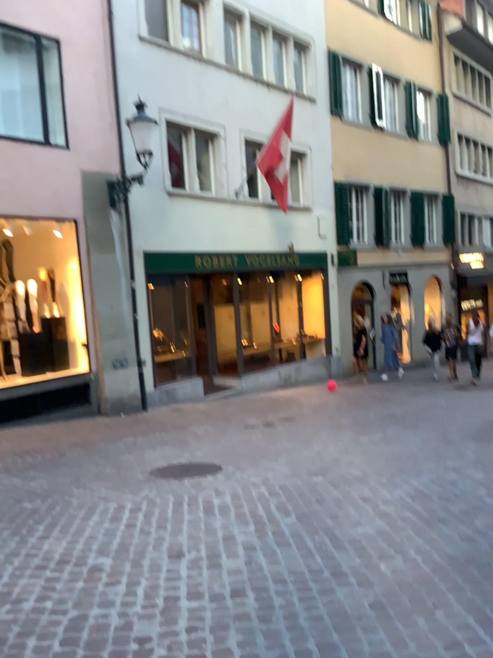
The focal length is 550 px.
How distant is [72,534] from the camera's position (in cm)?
351

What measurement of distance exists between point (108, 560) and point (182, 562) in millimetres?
433

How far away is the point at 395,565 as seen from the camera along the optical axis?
291 cm

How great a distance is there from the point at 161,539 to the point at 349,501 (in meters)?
1.41

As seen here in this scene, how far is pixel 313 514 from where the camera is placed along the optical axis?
375 centimetres

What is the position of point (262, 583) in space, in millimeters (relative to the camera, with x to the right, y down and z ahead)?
(83, 1310, 2754)

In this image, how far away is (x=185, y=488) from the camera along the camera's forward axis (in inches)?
175

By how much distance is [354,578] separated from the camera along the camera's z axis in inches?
110

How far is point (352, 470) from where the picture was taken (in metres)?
4.76

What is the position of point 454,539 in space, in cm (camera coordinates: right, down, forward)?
(122, 127, 321)

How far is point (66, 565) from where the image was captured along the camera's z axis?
305cm

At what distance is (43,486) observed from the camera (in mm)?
4613

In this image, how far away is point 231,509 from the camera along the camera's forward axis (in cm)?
392

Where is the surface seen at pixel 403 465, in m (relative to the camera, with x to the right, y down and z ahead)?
(1.38, 1.25, 4.81)
